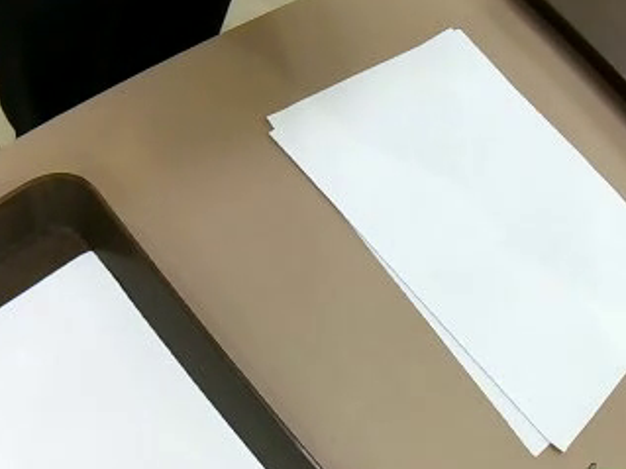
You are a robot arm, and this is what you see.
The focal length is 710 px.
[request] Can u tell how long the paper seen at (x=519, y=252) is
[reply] 29.8 centimeters
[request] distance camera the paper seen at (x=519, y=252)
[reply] 50.4 centimeters
